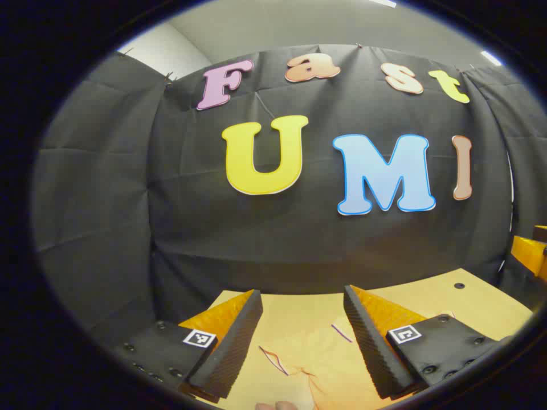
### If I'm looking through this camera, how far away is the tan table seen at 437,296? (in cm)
40.8

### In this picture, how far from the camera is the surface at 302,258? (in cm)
68.1

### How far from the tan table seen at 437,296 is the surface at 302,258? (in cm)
62.1

